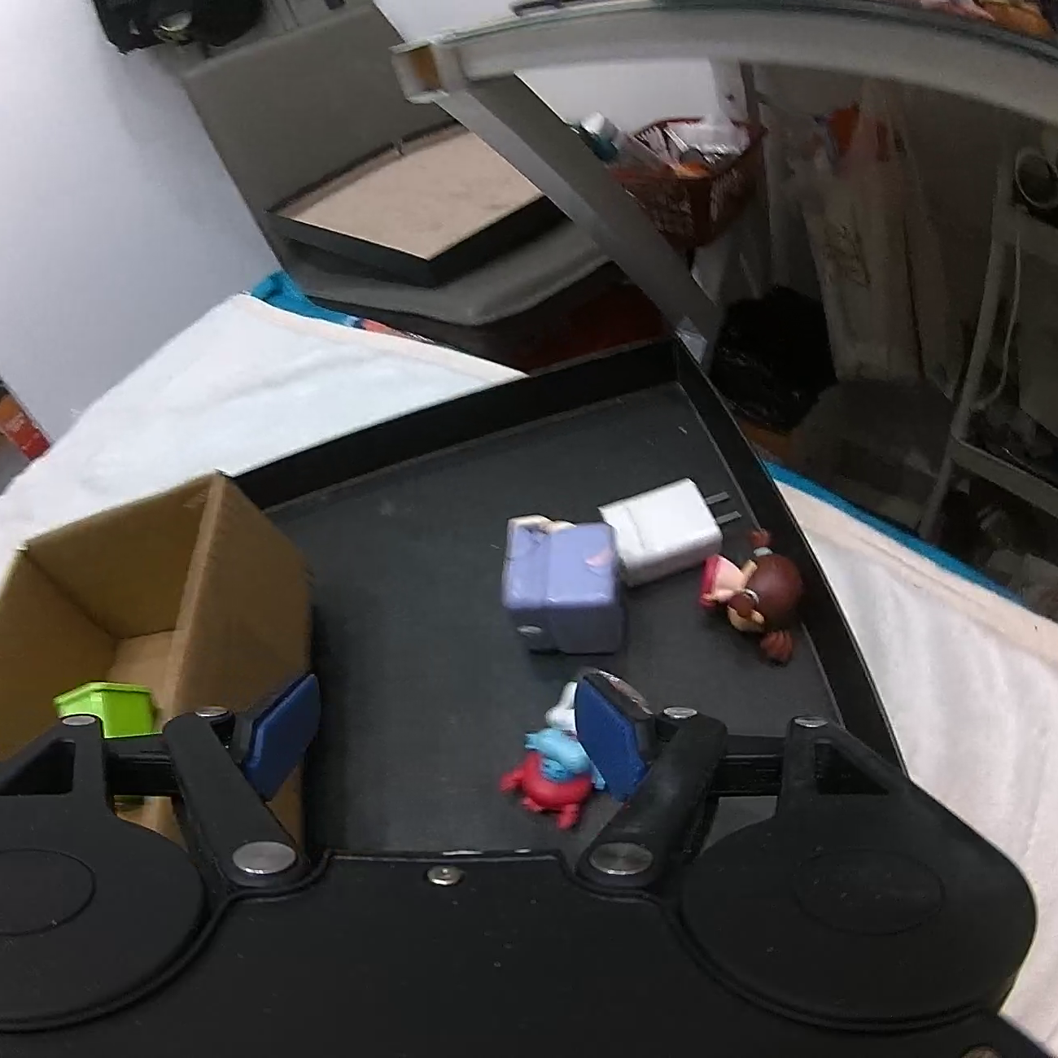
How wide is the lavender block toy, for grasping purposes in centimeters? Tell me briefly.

About 4.2cm across.

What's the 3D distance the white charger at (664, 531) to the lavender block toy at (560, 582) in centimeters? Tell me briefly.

Around 5.5cm.

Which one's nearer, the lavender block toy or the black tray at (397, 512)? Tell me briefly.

The lavender block toy, by the look of it.

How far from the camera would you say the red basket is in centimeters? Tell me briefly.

42.3cm from the camera.

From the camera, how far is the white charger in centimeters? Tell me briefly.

About 23.7cm.

